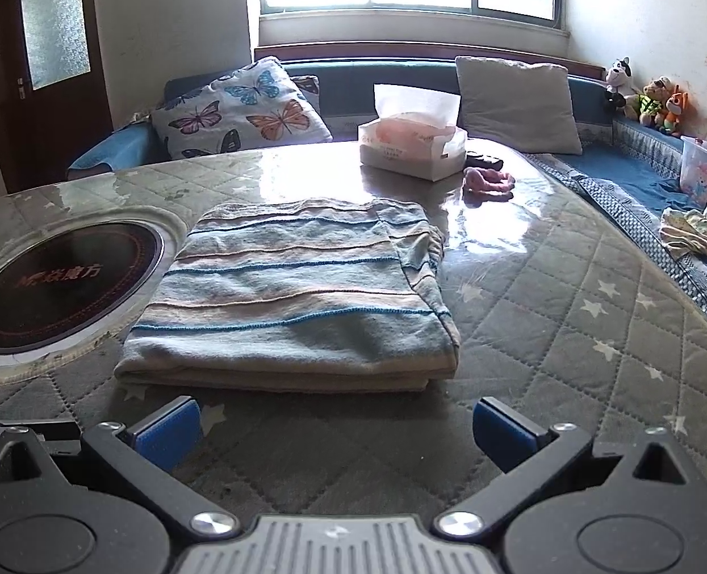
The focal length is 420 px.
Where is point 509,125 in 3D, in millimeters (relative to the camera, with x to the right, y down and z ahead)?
(719, -747, 1752)

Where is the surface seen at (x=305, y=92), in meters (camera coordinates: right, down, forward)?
(-0.206, -0.859, 1.709)

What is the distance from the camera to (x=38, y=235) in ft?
1.437

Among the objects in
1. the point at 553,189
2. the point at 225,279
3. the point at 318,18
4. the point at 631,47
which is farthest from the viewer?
the point at 318,18

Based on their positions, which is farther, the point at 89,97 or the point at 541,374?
the point at 89,97

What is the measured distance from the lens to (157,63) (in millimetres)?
1693

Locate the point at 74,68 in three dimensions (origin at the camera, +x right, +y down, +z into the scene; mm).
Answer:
(-1642, -1320, 1852)

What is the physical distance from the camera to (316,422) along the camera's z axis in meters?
0.215

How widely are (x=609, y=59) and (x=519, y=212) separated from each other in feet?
7.901

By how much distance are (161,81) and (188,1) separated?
0.429 metres

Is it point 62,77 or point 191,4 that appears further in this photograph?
point 62,77

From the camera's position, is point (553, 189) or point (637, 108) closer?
point (553, 189)

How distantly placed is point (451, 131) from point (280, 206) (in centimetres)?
24.8

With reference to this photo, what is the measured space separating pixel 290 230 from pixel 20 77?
8.943 ft

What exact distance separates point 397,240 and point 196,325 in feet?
0.524

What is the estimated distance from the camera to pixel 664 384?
221 mm

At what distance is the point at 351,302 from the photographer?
0.815 ft

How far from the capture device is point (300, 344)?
233 millimetres

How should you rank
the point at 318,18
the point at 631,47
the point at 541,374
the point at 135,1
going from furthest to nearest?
1. the point at 318,18
2. the point at 631,47
3. the point at 135,1
4. the point at 541,374

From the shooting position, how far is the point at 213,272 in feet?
0.987

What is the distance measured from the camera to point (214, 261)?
314mm

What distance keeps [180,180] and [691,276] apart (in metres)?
1.277

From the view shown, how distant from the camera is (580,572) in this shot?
0.040 metres
